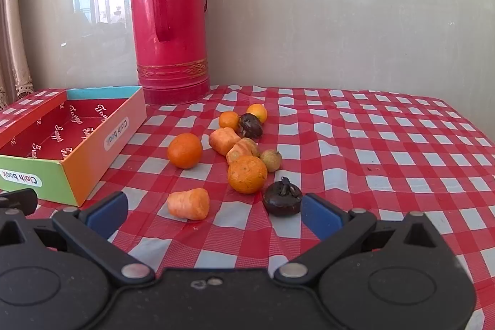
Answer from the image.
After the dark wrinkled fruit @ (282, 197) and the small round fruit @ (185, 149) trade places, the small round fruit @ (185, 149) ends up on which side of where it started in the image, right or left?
right

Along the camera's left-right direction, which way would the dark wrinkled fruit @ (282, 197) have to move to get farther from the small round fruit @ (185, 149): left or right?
right

